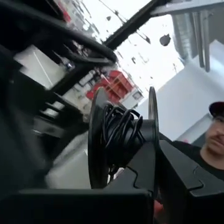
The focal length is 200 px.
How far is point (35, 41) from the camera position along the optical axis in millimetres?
145

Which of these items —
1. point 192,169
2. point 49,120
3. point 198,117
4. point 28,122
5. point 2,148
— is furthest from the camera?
point 198,117

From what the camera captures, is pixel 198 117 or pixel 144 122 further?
pixel 198 117

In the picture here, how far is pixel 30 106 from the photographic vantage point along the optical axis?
139 millimetres

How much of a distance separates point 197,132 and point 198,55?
1307 millimetres

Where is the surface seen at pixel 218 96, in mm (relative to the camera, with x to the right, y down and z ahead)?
(1720, -249, 3094)

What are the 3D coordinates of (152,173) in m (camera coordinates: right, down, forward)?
(0.013, 0.021, 0.066)

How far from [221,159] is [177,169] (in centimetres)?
72.1

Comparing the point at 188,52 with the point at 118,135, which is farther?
the point at 188,52

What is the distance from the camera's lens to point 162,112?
3476 mm

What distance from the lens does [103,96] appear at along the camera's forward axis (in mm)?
131

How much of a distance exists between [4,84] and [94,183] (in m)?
0.074

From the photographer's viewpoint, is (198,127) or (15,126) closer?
(15,126)

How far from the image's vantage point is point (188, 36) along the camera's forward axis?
11.256ft

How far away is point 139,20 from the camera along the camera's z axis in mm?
561

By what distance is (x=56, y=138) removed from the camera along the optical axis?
0.194m

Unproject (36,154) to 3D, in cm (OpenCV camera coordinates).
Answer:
(-3.6, 2.0, 10.1)

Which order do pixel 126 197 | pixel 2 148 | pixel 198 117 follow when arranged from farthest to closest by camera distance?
pixel 198 117, pixel 2 148, pixel 126 197

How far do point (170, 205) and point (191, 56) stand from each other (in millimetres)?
3927

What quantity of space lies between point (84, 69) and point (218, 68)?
10.836 feet

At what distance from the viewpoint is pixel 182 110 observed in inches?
130.41

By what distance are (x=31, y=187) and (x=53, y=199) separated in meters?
0.061

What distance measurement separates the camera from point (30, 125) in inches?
4.71
